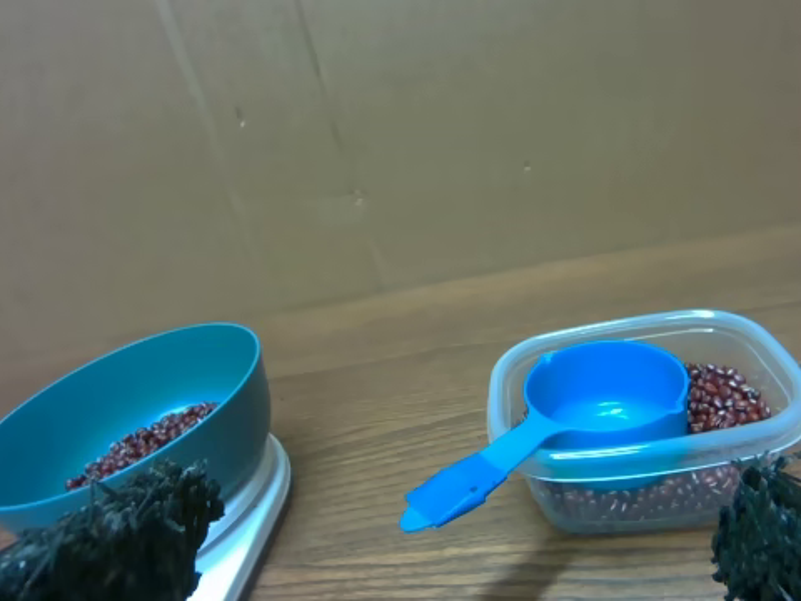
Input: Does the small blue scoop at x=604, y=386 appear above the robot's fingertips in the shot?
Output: Yes.
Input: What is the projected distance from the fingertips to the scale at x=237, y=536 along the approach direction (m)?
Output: Around 0.155 metres forward.
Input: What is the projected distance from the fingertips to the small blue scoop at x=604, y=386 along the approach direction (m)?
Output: Around 0.208 metres forward.
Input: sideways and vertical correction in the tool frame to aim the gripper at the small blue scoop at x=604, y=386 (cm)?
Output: The gripper should go 8.0 centimetres to the right and 11.6 centimetres down.
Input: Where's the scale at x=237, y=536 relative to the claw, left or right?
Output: Easy: left.
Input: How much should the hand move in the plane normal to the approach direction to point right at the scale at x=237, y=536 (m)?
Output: In gripper coordinates, pointing the fingers straight at the scale at x=237, y=536 calls for a shift of 0.138 metres to the left and 0.187 metres down.
